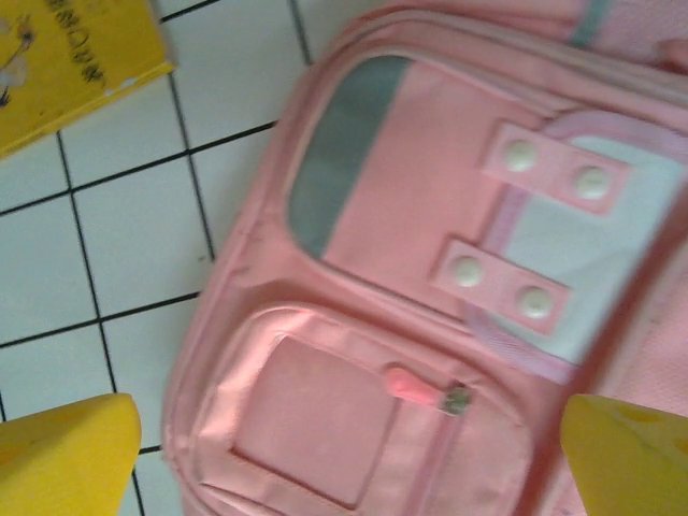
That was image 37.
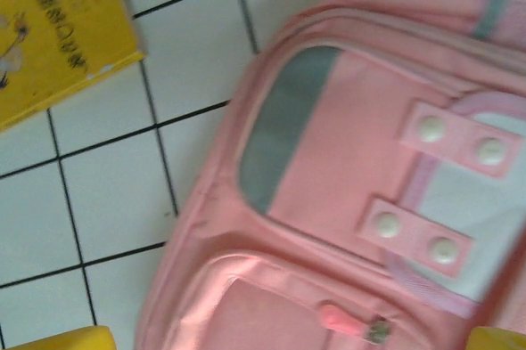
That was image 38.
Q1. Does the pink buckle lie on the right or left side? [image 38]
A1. Right.

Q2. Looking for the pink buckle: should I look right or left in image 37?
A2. Right.

